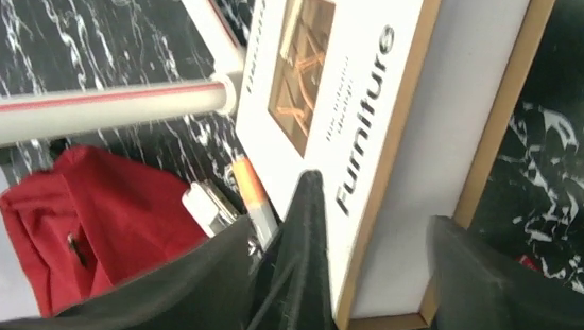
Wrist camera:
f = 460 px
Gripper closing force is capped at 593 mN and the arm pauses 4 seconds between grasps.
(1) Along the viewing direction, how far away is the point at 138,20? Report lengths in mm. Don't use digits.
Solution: five hundred eleven millimetres
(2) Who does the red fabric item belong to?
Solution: I can't tell who owns it from the photo.
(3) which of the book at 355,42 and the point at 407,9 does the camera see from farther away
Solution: the book at 355,42
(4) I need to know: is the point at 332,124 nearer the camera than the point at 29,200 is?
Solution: yes
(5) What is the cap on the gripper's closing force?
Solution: The closing force is capped at 593 mN.
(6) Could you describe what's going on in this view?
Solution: A gripper's dark, blurry fingers reach over a dark surface cluttered with several items. A thick book lies near the middle, with red fabric, a white tube-like object and some smaller white and orange items to its left.
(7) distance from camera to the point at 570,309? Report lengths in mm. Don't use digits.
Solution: sixty-four millimetres
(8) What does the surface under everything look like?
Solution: It is dark, nearly black, with irregular white marble-like veins and blotches.
